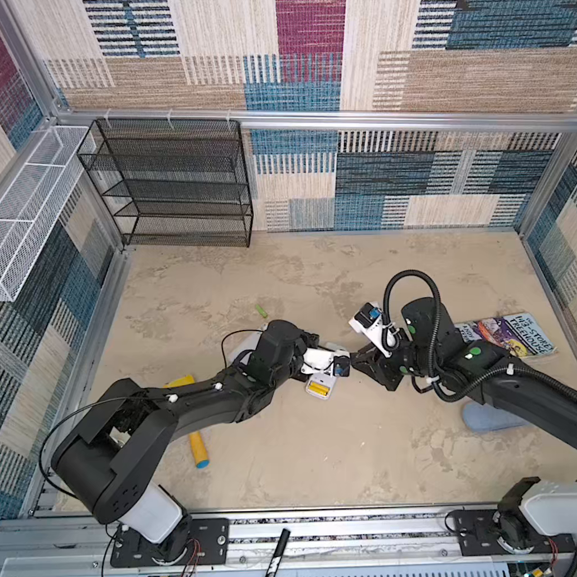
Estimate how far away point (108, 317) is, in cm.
108.3
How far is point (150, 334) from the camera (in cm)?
103.1
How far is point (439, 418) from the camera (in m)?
0.889
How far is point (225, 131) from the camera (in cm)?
95.5
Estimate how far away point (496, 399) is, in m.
0.570
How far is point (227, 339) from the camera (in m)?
0.738
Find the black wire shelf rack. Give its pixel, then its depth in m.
(162, 182), 1.130 m
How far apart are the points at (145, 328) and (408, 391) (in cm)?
64.2
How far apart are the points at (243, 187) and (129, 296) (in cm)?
41.5
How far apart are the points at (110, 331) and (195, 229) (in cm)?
37.6
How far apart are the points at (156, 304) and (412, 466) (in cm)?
71.1
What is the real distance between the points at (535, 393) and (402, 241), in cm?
74.6
